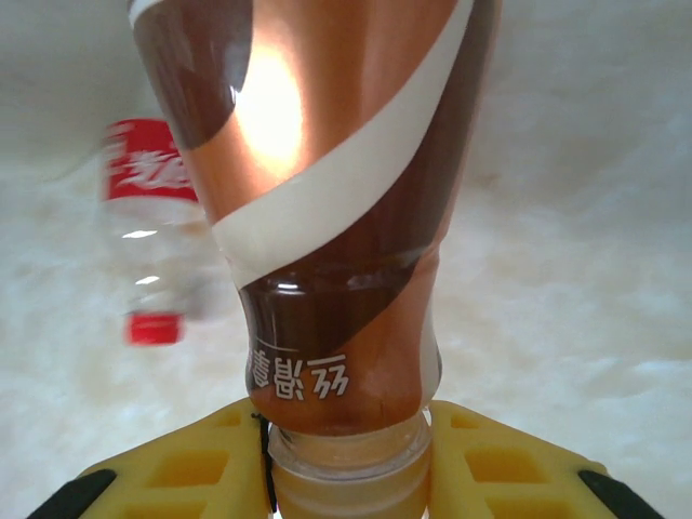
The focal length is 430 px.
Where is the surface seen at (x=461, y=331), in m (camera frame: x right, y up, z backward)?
(0.059, -0.035, -0.220)

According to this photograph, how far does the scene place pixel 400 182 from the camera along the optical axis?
0.056 meters

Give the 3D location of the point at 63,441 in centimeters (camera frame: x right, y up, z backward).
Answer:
(-20.8, -13.0, -30.9)

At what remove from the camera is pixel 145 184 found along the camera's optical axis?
231 mm

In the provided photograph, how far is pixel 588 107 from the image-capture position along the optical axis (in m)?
0.211

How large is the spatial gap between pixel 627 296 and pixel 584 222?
4.0 cm

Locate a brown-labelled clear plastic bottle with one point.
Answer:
(324,216)

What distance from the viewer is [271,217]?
0.186 feet

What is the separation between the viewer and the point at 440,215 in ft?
0.208

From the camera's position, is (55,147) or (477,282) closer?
(477,282)

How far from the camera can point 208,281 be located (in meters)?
0.279

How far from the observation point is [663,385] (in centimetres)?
18.7

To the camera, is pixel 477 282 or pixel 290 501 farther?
pixel 477 282

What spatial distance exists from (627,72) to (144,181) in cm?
25.4

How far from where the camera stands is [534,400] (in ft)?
0.671

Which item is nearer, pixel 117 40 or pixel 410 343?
pixel 410 343

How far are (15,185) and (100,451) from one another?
238mm

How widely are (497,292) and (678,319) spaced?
0.077 metres
